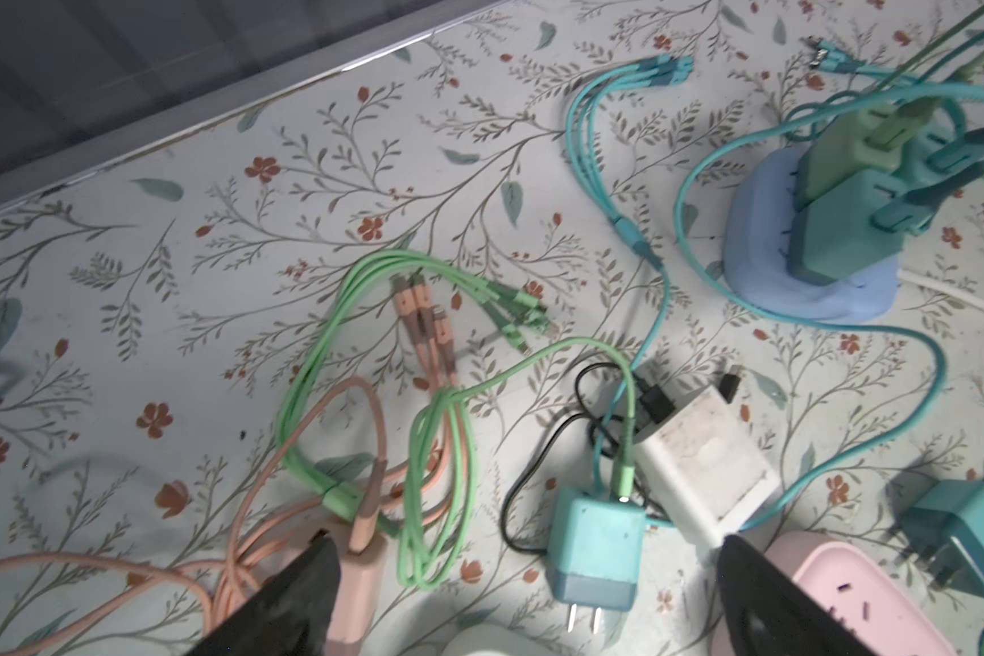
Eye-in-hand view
Operator: Of the two sideways gaps around the green plug at pixel (831, 159), is the gap to the left border the larger one?
A) yes
B) no
Robot: A
Operator: Hit the teal plug at pixel (837, 241) sideways toward the nearest side edge of the frame. Which way is that, left or right?
A) right
B) left
Robot: A
